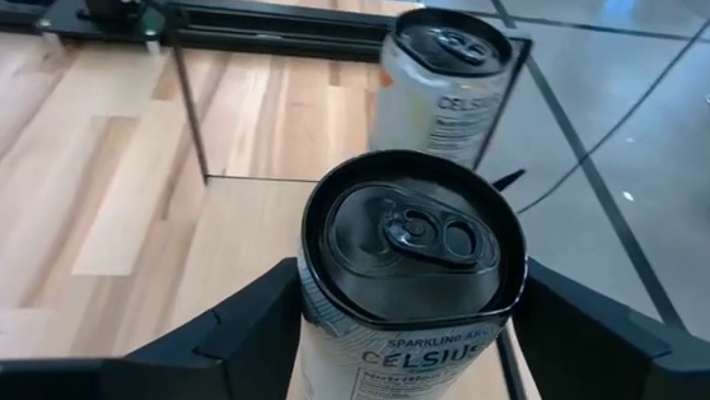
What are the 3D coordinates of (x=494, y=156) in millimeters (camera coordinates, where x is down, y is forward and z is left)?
(-185, 1718, -591)

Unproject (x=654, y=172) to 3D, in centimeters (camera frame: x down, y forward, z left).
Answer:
(-12.2, 176.3, -133.6)

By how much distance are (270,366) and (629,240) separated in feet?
5.756

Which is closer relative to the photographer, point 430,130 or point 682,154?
point 430,130

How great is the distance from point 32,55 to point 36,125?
0.123m

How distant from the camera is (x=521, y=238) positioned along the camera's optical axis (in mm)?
100

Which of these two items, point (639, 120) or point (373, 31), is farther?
point (639, 120)

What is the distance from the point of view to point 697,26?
2858 millimetres

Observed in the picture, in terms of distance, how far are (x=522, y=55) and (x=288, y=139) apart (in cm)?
24.6

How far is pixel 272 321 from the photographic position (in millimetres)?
77

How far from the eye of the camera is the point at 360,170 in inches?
4.45

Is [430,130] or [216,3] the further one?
[216,3]

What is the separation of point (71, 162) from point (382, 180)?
36.7 centimetres

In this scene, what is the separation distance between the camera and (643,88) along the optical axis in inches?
87.57

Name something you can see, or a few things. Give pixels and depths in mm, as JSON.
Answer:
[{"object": "can", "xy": [411, 277], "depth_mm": 95}]

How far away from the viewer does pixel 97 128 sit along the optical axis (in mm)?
404

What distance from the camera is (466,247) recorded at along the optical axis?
0.334 feet

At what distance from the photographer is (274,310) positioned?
7.7cm
